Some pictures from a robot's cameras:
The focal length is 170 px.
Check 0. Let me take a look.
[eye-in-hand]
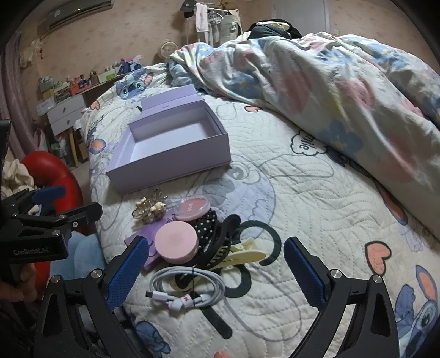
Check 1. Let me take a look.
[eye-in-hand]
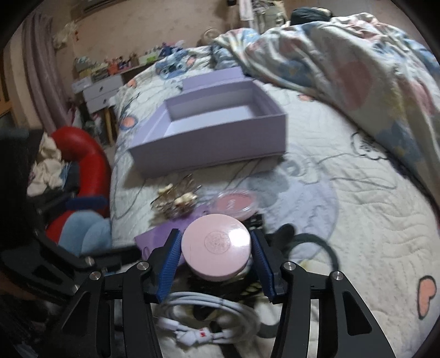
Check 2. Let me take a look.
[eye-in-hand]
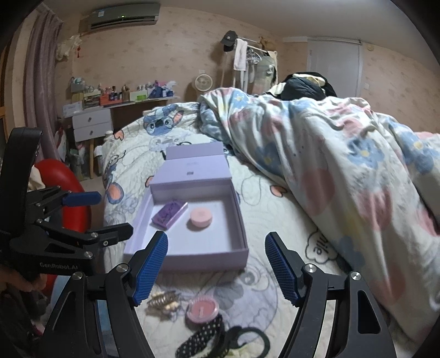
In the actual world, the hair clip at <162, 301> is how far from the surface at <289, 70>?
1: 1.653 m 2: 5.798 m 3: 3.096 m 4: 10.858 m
3
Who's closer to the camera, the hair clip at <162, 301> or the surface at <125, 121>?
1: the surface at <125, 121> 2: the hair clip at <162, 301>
2
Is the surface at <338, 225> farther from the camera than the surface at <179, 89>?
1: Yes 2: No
2
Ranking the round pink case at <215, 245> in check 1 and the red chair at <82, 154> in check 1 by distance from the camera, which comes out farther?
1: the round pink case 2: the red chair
2
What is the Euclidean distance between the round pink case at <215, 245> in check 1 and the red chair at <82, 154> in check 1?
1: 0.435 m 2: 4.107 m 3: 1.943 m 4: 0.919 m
4
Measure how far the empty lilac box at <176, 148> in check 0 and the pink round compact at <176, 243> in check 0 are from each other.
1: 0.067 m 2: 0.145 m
2
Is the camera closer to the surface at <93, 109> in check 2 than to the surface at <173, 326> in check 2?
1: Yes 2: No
2
